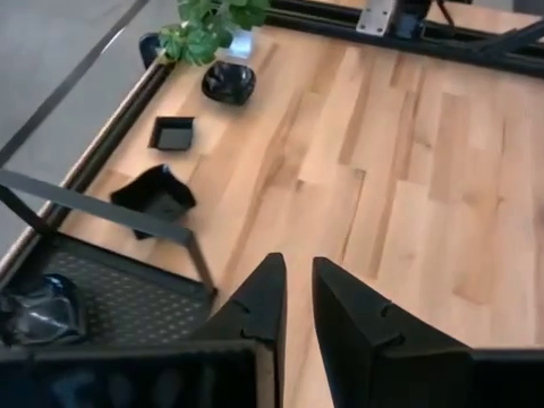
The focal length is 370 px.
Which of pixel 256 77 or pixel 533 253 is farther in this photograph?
pixel 256 77

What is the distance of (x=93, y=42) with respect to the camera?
205.1cm

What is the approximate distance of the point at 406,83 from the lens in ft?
1.997

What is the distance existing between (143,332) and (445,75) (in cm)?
60.4

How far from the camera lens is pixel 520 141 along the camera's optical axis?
0.541 meters

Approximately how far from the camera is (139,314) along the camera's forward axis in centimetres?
41.4

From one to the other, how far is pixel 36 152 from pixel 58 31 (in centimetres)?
91.8

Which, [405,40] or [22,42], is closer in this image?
[405,40]

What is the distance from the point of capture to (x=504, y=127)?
1.826ft

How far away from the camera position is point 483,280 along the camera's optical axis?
43.3cm

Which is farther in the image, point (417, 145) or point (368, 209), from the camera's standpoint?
point (417, 145)

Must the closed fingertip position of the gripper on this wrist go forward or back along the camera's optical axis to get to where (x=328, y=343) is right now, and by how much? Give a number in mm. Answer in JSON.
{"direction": "back", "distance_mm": 25}

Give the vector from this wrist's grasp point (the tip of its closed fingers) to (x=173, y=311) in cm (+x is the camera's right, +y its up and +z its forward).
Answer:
(-12.1, -10.2, 30.6)

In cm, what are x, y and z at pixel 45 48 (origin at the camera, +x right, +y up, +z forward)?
(-127.1, 87.5, 203.6)

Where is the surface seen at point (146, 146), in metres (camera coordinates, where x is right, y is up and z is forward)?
(-0.187, 0.085, 0.545)

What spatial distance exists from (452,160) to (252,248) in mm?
314

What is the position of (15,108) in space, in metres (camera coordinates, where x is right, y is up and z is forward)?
(-1.279, 0.477, 1.799)

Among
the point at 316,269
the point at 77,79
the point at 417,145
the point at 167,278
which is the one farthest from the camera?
the point at 77,79

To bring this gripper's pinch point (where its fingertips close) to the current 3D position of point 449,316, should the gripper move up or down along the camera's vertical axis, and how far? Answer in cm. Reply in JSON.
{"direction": "down", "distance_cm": 10.7}

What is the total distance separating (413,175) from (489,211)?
0.106 metres

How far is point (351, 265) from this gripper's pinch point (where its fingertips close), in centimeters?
35.0

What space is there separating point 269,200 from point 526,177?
14.12 inches

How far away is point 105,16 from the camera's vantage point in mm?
2175

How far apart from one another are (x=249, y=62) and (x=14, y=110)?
170.5 cm

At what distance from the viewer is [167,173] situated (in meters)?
0.480

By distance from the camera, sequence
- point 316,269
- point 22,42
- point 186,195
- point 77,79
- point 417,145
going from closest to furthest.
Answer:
point 316,269 < point 186,195 < point 417,145 < point 77,79 < point 22,42

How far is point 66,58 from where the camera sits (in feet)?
6.517
